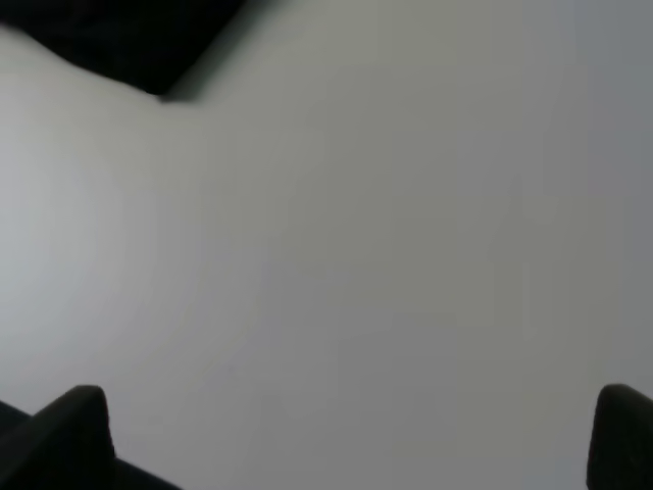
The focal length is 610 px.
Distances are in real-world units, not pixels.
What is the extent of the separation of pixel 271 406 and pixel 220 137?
19.2cm

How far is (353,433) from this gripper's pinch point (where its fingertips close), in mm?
235

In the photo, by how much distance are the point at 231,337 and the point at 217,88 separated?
191 millimetres

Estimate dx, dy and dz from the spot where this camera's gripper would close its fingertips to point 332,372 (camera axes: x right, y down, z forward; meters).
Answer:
(0.000, 0.041, 0.239)

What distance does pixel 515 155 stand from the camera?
402 mm

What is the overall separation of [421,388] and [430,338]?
29mm

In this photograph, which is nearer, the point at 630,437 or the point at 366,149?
the point at 630,437

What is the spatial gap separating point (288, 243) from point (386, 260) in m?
0.06

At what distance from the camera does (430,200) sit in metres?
0.40

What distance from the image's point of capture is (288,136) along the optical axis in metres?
0.43

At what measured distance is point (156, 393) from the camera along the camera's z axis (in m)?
0.36

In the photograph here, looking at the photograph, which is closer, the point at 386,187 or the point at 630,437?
the point at 630,437

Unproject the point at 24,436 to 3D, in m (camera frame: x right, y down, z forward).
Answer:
(-0.047, 0.029, 0.097)

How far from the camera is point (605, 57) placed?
1.416 feet

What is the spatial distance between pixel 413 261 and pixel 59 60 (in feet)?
1.04

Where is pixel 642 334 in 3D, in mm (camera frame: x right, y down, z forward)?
(179, 48, 349)

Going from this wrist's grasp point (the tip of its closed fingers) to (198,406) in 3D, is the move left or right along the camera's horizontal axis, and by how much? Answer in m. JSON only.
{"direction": "left", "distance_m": 0.077}

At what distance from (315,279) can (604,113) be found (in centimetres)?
22.2

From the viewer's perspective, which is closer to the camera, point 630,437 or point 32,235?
point 630,437

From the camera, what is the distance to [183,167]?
42.6 cm

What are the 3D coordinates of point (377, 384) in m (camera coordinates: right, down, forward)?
(0.030, 0.078, 0.353)

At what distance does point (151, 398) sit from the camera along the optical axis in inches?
14.24

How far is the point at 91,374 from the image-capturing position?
1.222 feet

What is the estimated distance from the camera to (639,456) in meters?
0.10

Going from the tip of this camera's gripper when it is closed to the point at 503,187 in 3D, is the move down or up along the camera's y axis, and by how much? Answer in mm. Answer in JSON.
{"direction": "up", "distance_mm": 70}
